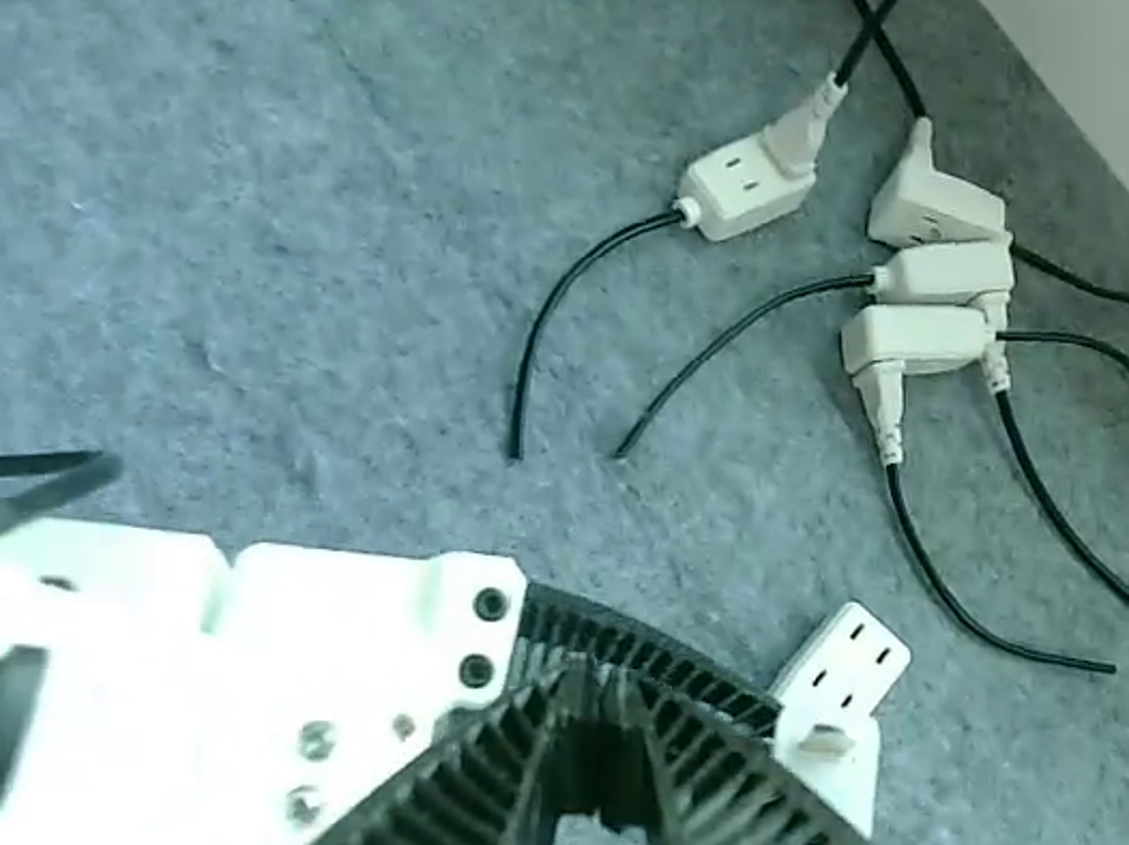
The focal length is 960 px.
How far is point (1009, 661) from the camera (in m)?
0.36
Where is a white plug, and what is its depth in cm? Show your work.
Location: (754, 181)
Opposite edges: (685, 223), (824, 135)
Span in the image = √((824 − 685)² + (223 − 135)²) = 165 px
True span ≈ 6.1 cm
Distance from the camera = focal length × true span / span in the image = 960 × 6.1 / 165 = 35.5 cm
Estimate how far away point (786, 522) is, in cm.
35.4
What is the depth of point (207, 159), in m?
0.34
